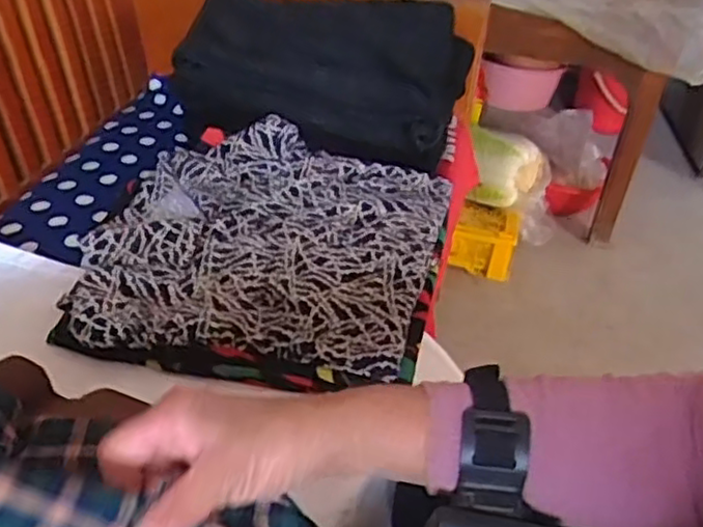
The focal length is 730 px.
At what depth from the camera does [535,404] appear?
0.392 m

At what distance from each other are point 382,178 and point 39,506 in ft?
1.796

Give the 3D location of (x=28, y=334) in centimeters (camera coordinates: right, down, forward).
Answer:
(-28.7, 6.3, 64.6)

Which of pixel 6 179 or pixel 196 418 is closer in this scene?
pixel 196 418

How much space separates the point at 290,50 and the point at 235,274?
0.358 m

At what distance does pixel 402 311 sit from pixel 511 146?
0.860m

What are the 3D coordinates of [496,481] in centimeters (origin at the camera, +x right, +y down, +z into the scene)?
(7.8, 11.7, 39.1)

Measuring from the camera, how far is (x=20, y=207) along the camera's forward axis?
809mm

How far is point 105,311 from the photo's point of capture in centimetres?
61.8

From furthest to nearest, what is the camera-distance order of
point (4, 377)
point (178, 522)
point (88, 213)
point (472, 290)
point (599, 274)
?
point (599, 274), point (472, 290), point (88, 213), point (4, 377), point (178, 522)

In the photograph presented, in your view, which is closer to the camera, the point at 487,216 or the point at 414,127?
the point at 414,127

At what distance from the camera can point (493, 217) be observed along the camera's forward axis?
1409 mm

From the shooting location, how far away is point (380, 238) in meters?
0.702

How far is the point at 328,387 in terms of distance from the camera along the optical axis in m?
0.599

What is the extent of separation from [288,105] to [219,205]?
18.1 cm

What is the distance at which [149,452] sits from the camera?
38.2 cm

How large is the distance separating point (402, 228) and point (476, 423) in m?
0.352

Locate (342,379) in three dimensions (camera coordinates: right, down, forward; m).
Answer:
(-0.007, 0.094, 0.594)

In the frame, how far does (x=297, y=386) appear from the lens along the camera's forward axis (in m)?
0.603

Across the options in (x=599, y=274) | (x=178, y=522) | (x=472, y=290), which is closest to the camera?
(x=178, y=522)

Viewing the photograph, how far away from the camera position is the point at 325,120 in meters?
0.877

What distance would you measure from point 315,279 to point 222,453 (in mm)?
302
